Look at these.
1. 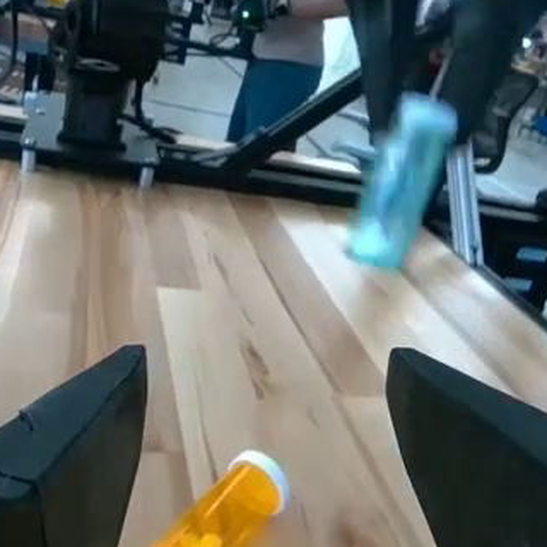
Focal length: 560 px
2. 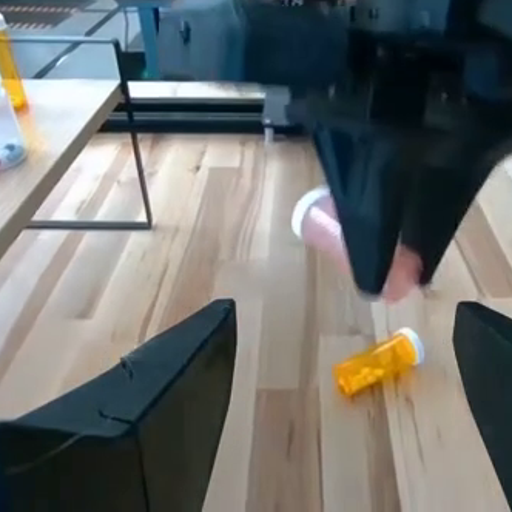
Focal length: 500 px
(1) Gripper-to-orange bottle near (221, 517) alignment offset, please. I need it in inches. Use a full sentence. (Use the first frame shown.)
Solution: Aiming the tool tip at the orange bottle near (221, 517) without moving forward requires 0.5 inches left and 4.0 inches down.
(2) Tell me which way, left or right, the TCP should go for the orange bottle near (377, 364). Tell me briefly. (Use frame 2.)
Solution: The orange bottle near (377, 364) lies to the gripper's right.
